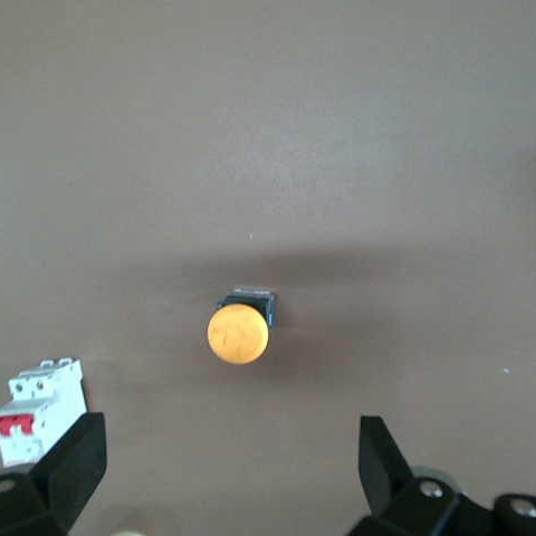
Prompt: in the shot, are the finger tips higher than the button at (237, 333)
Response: no

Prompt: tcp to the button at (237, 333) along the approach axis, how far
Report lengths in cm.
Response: 11.5

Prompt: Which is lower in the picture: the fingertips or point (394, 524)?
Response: point (394, 524)

